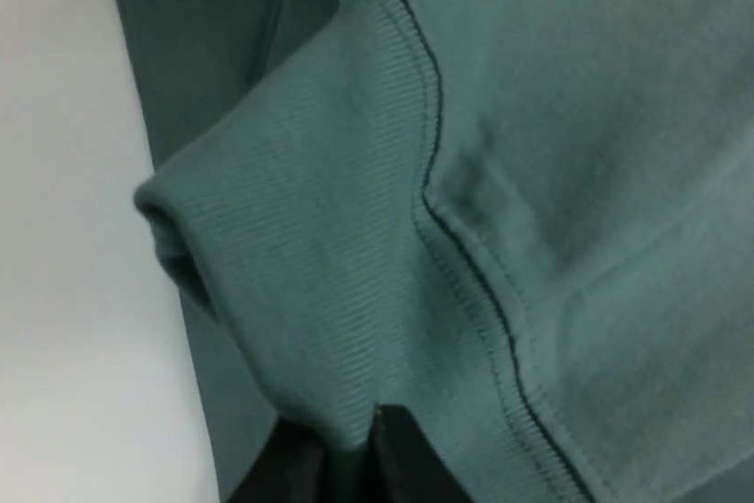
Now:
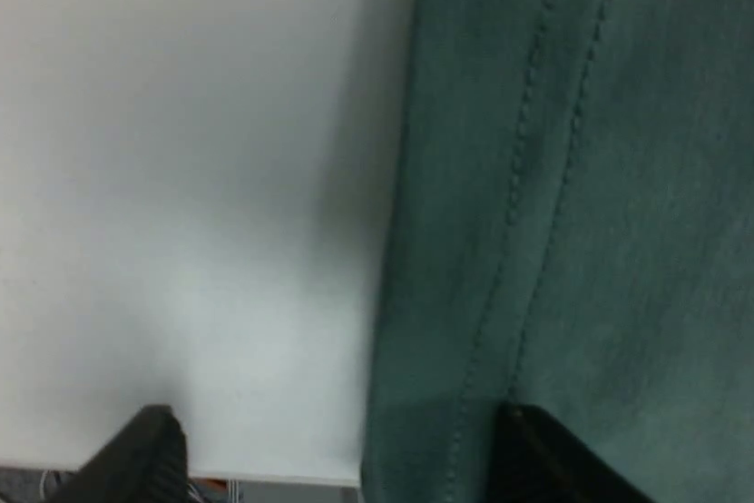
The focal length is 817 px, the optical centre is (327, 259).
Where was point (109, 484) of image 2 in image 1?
on the gripper
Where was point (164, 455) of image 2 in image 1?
on the gripper
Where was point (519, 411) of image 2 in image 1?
on the gripper
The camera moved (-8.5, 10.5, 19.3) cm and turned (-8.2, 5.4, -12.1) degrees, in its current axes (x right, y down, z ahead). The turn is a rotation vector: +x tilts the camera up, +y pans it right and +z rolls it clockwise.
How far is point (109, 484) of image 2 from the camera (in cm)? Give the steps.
In image 1: it moves with the camera, so can't triangulate
Estimated depth ≈ 9.0 cm
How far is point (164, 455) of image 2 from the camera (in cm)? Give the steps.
In image 1: it moves with the camera, so can't triangulate
Estimated depth ≈ 9.9 cm
